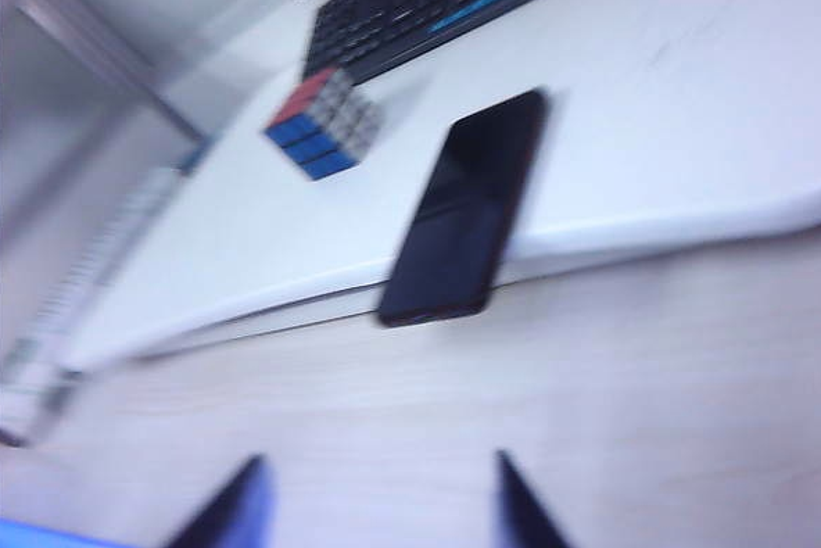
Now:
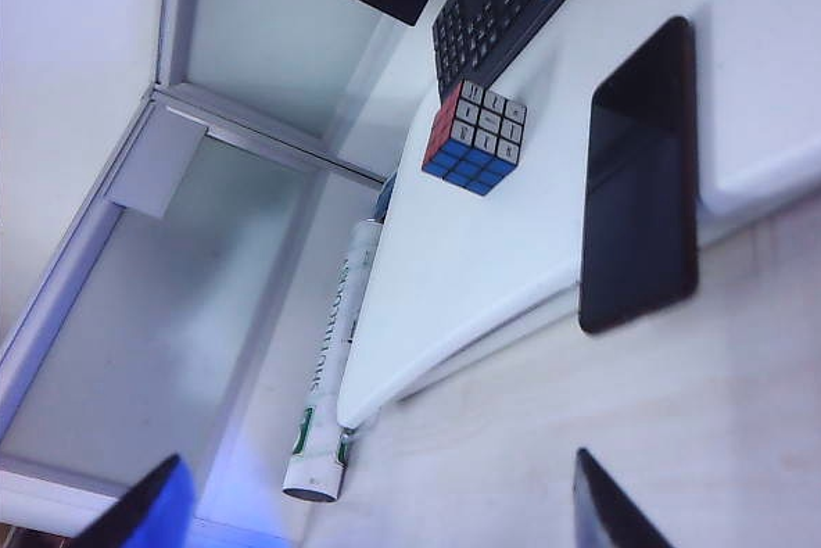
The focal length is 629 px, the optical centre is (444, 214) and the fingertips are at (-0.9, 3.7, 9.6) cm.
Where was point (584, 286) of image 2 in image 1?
[389, 285]
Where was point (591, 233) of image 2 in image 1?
[407, 250]
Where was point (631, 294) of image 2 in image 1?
[425, 303]
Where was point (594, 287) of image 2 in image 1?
[397, 287]
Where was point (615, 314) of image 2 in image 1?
[409, 314]
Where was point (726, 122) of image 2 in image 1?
[552, 184]
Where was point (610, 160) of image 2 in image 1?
[444, 197]
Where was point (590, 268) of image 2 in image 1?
[399, 269]
